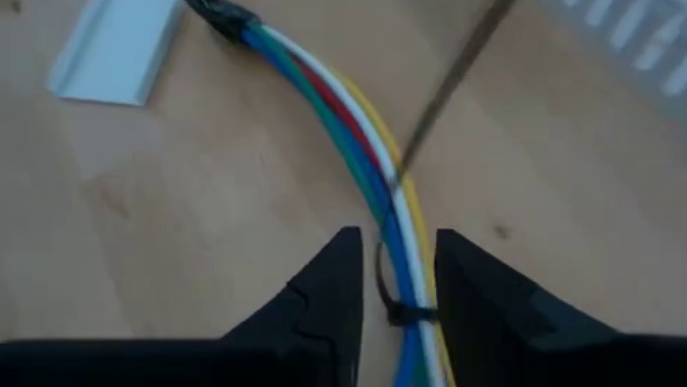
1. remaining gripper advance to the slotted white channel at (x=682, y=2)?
About 3.2 in.
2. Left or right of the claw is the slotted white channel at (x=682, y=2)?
Right, that's it.
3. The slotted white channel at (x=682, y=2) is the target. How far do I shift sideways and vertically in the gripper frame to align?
The gripper should go 4.4 in right and 2.2 in up.
